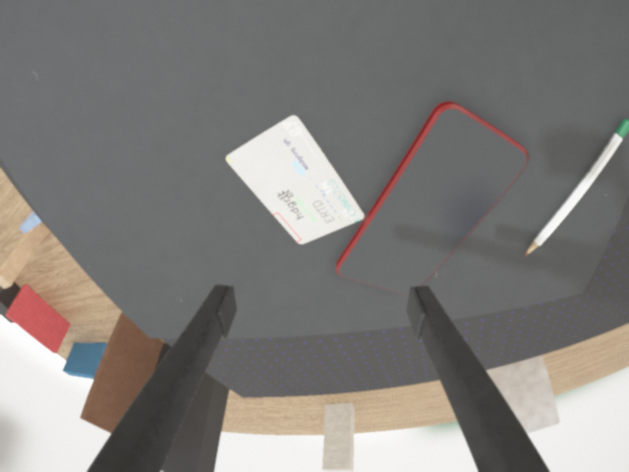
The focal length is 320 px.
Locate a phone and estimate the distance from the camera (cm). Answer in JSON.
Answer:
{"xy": [432, 200], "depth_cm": 19.4}

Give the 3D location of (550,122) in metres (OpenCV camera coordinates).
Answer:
(0.148, -0.071, 0.155)

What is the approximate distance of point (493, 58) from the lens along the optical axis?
136 mm

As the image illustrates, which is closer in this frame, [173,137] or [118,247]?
[173,137]

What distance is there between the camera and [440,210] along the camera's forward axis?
20.0 centimetres

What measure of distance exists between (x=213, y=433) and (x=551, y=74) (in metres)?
2.188

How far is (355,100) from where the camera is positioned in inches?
6.42

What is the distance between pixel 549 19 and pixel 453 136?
9.4 centimetres

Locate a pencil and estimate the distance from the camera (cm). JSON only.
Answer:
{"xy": [582, 185], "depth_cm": 17.6}

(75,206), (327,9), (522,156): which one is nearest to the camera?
(327,9)

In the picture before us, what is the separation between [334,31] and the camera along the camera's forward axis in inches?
5.43

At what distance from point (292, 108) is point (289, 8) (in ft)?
0.184

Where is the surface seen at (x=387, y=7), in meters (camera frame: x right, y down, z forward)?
(0.036, -0.111, 0.127)

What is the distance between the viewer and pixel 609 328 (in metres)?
0.332

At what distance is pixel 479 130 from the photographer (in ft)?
0.521

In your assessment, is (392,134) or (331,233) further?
(331,233)

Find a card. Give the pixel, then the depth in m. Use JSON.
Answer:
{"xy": [296, 181], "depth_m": 0.201}

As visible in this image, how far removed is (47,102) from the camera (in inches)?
6.30

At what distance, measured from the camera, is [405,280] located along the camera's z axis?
24.9cm

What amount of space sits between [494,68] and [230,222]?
0.200 meters
